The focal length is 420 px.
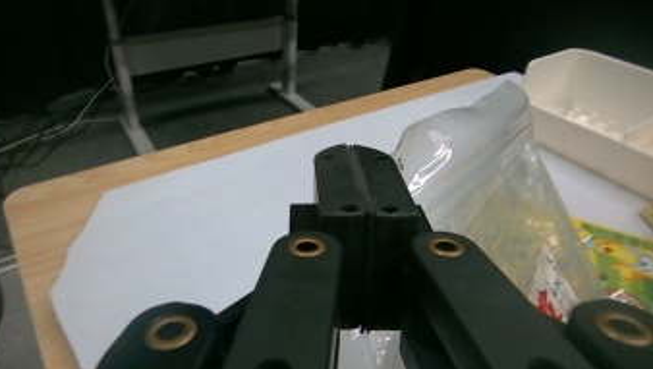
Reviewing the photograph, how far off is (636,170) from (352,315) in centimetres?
50.8

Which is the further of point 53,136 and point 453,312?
point 53,136

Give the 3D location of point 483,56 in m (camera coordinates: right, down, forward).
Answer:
(0.498, -0.403, 1.346)

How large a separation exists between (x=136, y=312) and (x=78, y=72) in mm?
1987

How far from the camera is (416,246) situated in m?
0.08

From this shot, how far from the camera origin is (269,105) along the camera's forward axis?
208.8 centimetres

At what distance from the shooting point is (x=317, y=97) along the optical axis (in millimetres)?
2199

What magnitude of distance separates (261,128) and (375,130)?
5.91 inches

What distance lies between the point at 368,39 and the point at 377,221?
3.03 meters

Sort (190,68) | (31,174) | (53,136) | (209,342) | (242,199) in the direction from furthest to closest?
(190,68) → (53,136) → (31,174) → (242,199) → (209,342)

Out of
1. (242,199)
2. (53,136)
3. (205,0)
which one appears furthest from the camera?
(205,0)

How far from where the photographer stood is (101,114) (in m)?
1.88

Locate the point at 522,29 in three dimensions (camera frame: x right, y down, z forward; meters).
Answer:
(0.549, -0.432, 1.191)

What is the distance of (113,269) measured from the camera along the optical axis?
328 mm

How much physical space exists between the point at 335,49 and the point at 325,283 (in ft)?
9.61

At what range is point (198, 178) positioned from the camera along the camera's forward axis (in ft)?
1.43

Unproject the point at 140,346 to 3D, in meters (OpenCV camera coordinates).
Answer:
(-0.025, 0.022, 0.056)

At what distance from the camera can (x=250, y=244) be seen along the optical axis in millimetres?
365

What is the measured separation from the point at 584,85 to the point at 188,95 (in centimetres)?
186.0

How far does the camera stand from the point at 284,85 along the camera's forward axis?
2116 millimetres

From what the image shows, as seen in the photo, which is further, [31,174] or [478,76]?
[31,174]

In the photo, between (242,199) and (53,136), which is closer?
(242,199)

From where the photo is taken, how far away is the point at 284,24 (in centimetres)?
194.0
